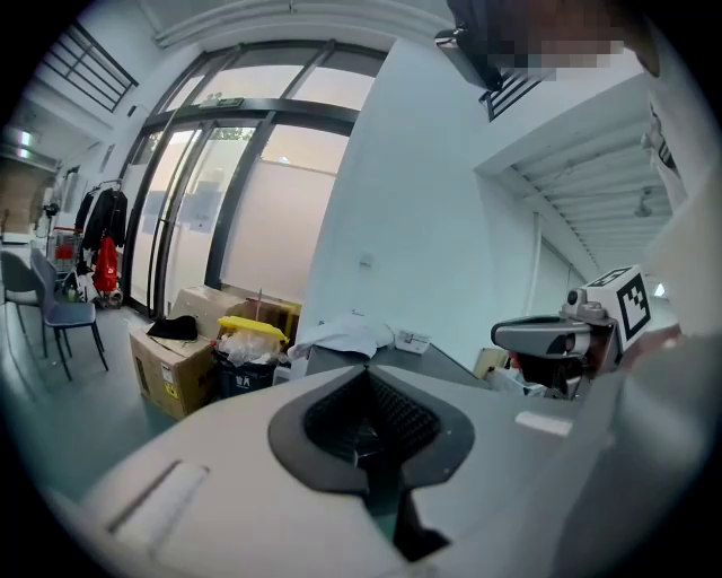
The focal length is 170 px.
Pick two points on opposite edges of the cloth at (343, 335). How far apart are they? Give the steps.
Actual size ≈ 34.6 cm
Endpoints: (301, 337), (392, 334)
Size in pixels = √((392 - 301)² + (337 - 334)²) = 91 px
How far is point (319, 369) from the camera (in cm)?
40.3
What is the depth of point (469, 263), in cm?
132.9
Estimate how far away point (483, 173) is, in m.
1.266
